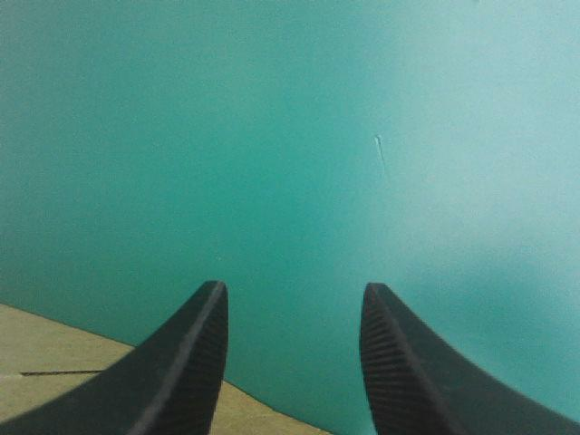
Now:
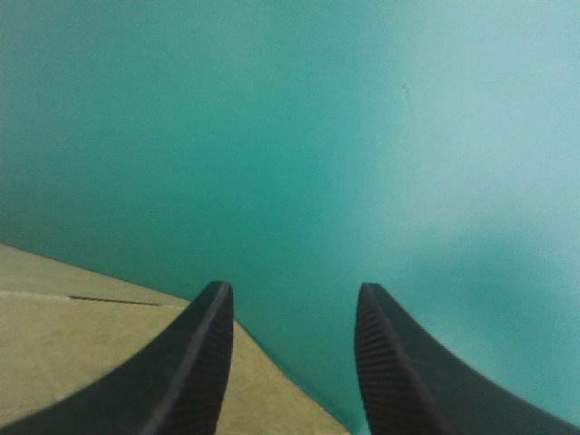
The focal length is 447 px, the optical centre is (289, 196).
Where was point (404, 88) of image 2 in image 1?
[377, 139]
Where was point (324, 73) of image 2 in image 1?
[302, 126]
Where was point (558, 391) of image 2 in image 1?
out of view
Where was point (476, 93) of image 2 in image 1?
[444, 143]
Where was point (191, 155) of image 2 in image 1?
[180, 207]
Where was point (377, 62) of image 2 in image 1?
[350, 114]
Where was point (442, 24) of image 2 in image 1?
[409, 77]
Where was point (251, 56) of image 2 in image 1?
[234, 111]
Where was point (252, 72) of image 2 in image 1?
[235, 127]
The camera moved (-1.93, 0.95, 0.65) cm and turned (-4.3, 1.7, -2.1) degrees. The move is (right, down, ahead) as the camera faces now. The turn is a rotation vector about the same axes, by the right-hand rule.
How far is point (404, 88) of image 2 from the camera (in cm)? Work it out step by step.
Match in image 1: (377, 139)
Lens distortion: small
Corrected for the turn = (377, 139) rotated by (4.3, -1.7, 2.1) degrees = (367, 108)
Shift in x = 367 − 404 = -37 px
Pixels from centre = 367 − 289 = 78 px
Depth = (focal length × move right − pixels from centre × move ahead) / shift = (447 × (-1.93) − 78 × 0.65) / (-37) = (-862.71 − 50.7) / (-37) = -913.41 / (-37) = 24.7 cm
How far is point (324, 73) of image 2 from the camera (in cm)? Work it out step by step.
Match in image 1: (302, 126)
Lens distortion: small
Corrected for the turn = (302, 126) rotated by (4.3, -1.7, 2.1) degrees = (292, 91)
Shift in x = 292 − 324 = -32 px
Pixels from centre = 292 − 289 = 3 px
Depth = (focal length × move right − pixels from centre × move ahead) / shift = (447 × (-1.93) − 3 × 0.65) / (-32) = (-862.71 − 1.95) / (-32) = -864.66 / (-32) = 27.0 cm
